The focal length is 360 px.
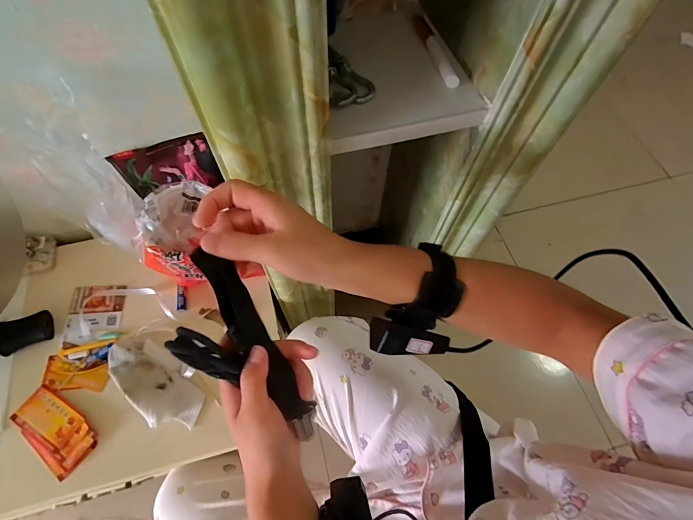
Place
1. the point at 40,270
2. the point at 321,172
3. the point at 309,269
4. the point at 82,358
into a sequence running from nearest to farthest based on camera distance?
the point at 309,269, the point at 321,172, the point at 82,358, the point at 40,270

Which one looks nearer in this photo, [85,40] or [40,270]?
[85,40]

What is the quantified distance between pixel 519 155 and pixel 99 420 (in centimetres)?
66.3

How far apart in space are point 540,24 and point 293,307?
0.512 m

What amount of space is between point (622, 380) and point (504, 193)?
28.8 centimetres

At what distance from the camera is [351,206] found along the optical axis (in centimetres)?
80.6

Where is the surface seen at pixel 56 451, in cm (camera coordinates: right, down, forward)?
(-39.1, 25.8, 47.4)

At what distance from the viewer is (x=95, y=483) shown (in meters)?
0.529

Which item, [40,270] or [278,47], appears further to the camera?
[40,270]

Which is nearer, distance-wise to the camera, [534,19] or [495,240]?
[534,19]

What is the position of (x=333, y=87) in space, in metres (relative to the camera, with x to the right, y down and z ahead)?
(-0.013, -0.168, 0.350)

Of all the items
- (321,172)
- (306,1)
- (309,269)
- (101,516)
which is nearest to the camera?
(306,1)

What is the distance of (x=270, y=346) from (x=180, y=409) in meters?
0.306

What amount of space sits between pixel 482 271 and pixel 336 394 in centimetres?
29.0

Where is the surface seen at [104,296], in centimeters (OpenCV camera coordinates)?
(-39.6, 6.0, 57.7)

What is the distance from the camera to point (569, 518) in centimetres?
20.8

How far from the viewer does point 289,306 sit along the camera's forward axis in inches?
24.96

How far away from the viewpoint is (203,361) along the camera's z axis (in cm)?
26.9

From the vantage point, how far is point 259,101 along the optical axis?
259 mm

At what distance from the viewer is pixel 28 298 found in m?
0.576

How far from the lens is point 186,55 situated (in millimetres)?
213

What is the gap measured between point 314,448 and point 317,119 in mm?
695

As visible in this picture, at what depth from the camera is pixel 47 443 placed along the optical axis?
479 millimetres
